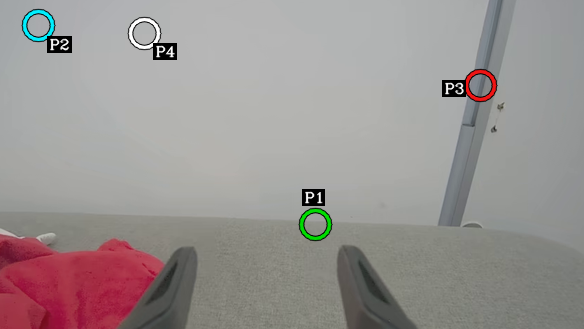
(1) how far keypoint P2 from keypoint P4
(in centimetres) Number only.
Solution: 17.0
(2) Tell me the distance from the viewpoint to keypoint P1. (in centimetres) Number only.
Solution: 43.9
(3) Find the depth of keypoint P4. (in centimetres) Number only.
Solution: 52.2
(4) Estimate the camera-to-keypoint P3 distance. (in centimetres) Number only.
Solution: 57.8
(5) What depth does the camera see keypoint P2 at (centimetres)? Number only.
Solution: 51.2
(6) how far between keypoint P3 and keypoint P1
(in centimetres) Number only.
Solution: 35.9
